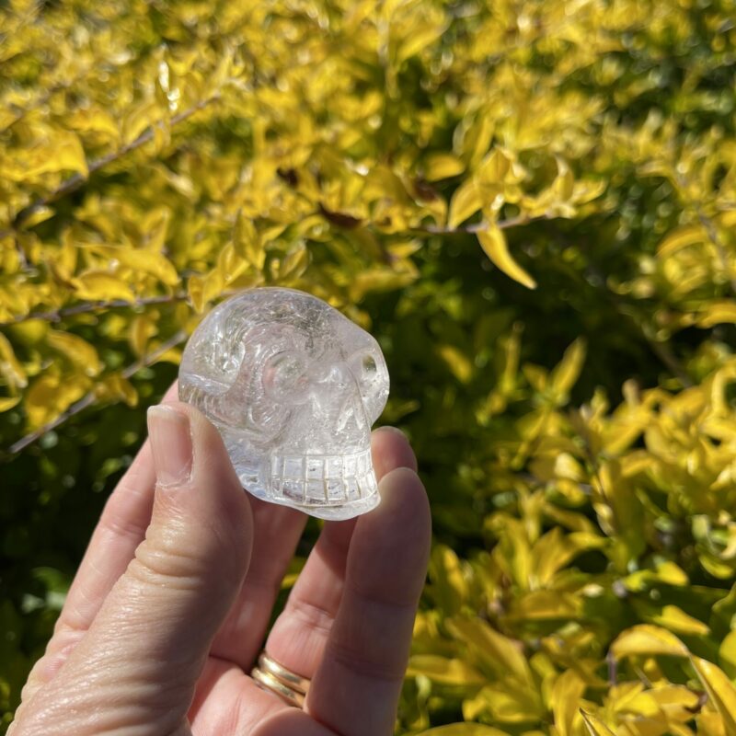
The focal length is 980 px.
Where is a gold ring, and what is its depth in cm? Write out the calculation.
Position in the image: (281, 681)
Edge pixels: (258, 665), (304, 697)
Size in pixels = √((304 - 258)² + (697 - 665)²) = 56 px
Physical size ≈ 1.5 cm
Distance = focal length × physical size / size in pixels = 980 × 1.5 / 56 = 26.2 cm
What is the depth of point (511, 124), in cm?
32.3
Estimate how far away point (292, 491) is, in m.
0.231
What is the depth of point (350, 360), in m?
0.233
